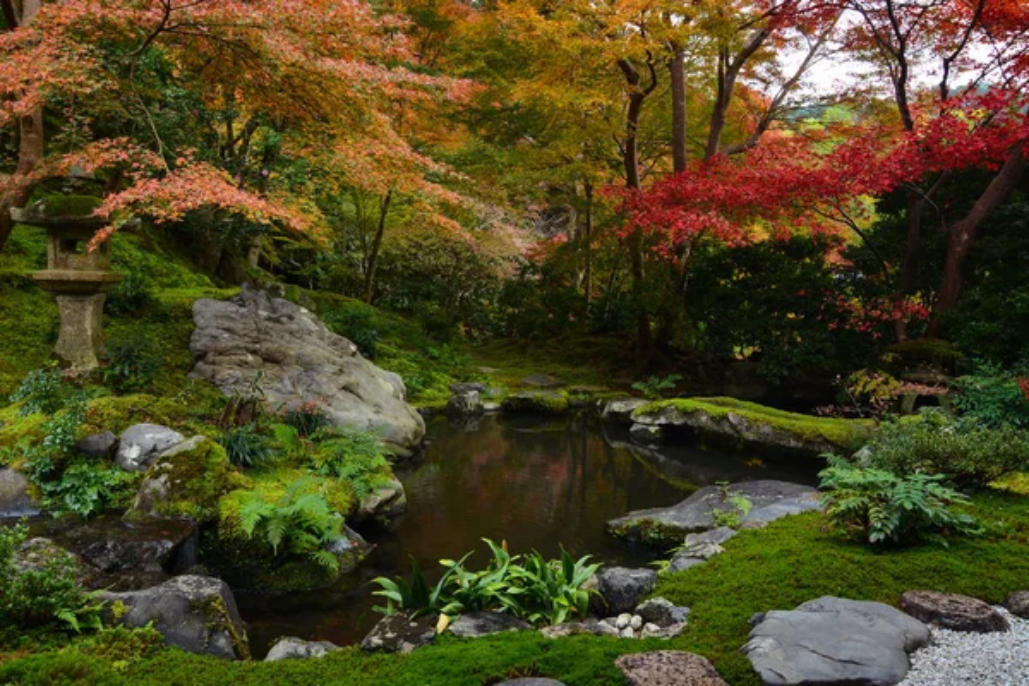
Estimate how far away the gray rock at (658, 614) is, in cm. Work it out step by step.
Edges: (637, 606), (687, 620)
Real size ≈ 30.2 cm
Size in pixels = √((687 - 637)² + (620 - 606)²) = 52 px
Focal length ≈ 660 px
Distance = focal length × real size / size in pixels = 660 × 30.2 / 52 = 383.3 cm
